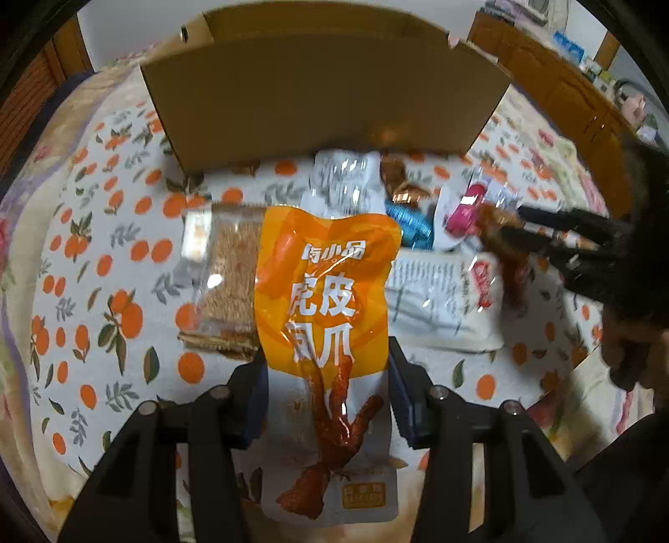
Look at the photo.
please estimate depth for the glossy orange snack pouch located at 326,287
112 millimetres or so.

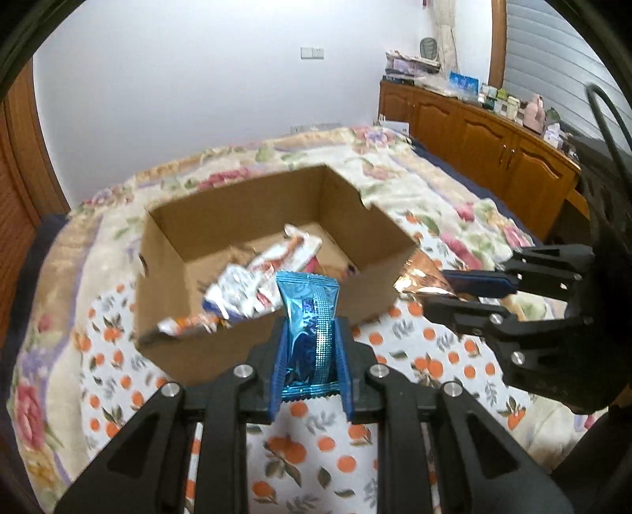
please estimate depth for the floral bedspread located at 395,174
716 millimetres or so.

